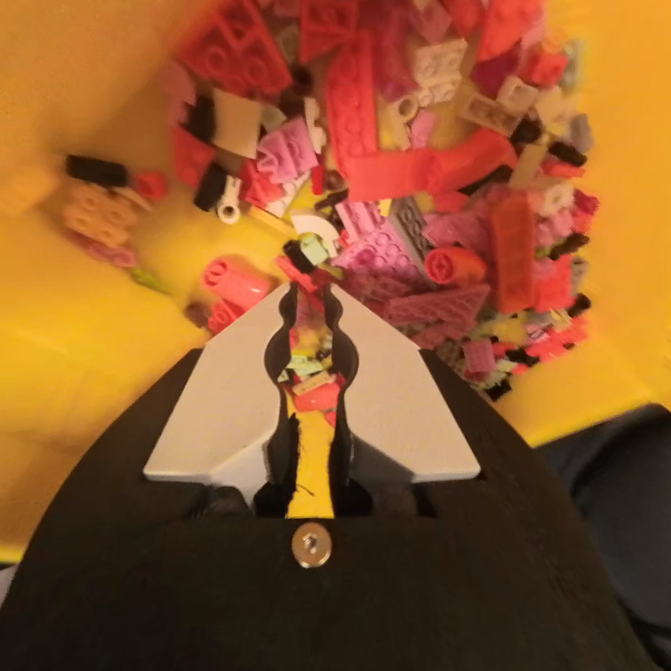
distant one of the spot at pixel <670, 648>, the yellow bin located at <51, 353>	the spot at pixel <670, 648>
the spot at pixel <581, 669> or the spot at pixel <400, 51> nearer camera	the spot at pixel <581, 669>
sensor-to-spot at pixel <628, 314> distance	18.3 cm
